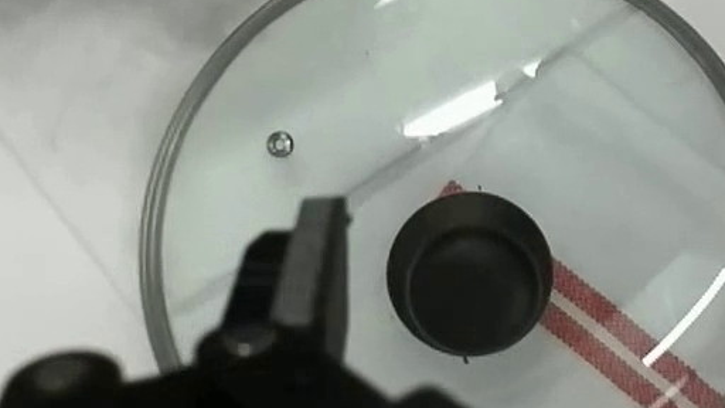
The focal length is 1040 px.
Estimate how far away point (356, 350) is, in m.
0.425
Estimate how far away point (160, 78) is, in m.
0.408
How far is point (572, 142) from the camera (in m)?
0.415
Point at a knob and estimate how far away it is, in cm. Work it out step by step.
Position in the image: (470, 275)
Edge pixels: (411, 216), (529, 334)
Apparent size = √((529 − 411)² + (334 − 216)²) = 167 px
Real size ≈ 6.1 cm
Depth = focal length × real size ÷ apparent size = 1040 × 6.1 ÷ 167 = 38.0 cm
